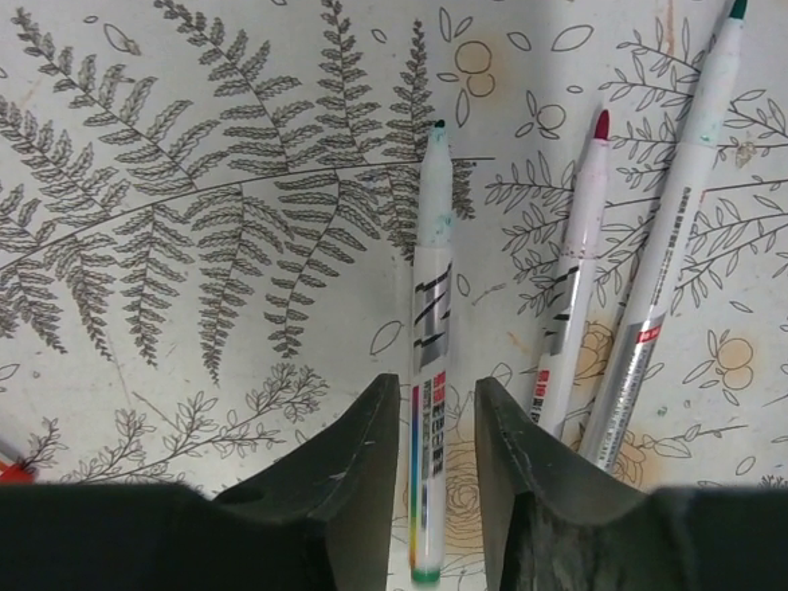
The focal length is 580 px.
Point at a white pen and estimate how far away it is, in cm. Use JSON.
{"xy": [436, 218], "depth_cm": 14.7}
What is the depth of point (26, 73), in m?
0.14
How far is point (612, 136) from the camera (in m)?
0.15
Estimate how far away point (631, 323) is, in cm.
15.5
